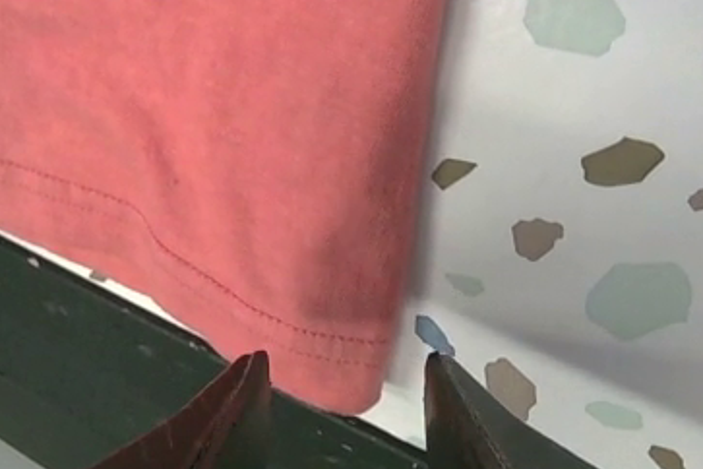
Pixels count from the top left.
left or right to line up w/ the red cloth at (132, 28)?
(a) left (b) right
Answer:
a
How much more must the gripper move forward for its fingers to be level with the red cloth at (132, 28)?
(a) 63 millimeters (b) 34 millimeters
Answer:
a
